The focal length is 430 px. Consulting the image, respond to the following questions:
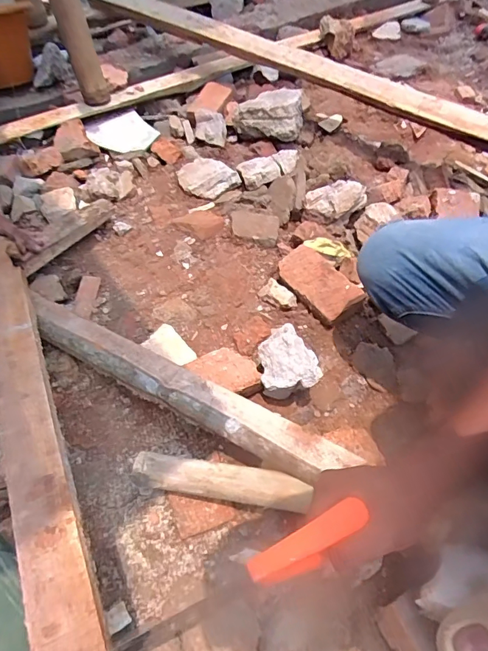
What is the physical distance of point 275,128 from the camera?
985 mm

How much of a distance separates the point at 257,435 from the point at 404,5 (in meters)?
1.581

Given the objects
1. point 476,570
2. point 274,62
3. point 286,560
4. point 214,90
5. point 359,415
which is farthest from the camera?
point 214,90

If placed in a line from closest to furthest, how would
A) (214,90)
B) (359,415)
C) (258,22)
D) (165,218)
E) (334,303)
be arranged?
(359,415)
(334,303)
(165,218)
(214,90)
(258,22)

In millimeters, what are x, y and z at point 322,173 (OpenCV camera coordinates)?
(172, -334, 946)

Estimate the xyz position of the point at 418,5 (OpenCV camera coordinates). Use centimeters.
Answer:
(58.9, -107.7, 144.9)

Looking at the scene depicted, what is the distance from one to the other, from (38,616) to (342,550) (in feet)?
0.928

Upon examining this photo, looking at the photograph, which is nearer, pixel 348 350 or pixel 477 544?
pixel 477 544

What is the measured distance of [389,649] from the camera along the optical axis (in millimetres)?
525

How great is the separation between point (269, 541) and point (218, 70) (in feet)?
3.846

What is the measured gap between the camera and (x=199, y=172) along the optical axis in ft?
3.136

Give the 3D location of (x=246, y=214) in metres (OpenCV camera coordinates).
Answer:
(0.004, -0.232, 0.898)

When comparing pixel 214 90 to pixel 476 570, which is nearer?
pixel 476 570

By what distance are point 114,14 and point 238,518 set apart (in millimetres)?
1363

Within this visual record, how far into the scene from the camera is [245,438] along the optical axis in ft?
1.871

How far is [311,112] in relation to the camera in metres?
1.105

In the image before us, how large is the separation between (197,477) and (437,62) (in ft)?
4.306

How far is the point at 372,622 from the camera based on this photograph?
1.743 ft

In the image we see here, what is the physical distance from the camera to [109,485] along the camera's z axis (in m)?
0.628

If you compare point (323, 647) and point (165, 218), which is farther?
point (165, 218)

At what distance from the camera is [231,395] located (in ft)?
1.955

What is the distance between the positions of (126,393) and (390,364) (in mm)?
436

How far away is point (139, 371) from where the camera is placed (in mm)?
630
